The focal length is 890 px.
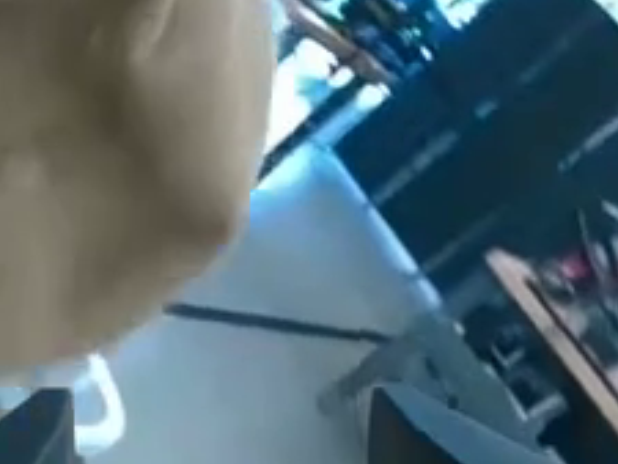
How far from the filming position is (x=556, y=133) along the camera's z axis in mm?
4033

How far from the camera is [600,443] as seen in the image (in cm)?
317.7

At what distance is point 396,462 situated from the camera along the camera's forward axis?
99 millimetres

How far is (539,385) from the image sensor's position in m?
3.27

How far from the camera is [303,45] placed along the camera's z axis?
11.142 ft
